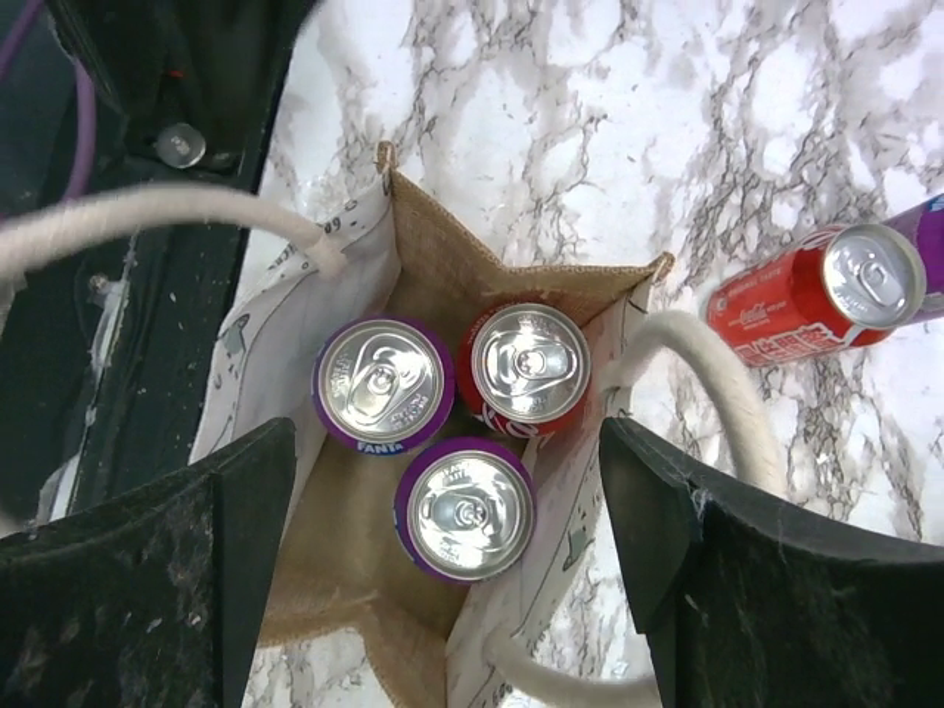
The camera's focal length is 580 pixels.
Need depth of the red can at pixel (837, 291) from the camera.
27.9 cm
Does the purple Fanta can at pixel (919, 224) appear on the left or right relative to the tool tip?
Right
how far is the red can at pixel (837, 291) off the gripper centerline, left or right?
Right by 18.5 cm
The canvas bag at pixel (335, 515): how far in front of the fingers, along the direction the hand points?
6.9 cm
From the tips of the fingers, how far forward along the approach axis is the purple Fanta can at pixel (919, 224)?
16.3 cm
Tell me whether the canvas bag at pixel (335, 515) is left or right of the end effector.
Left
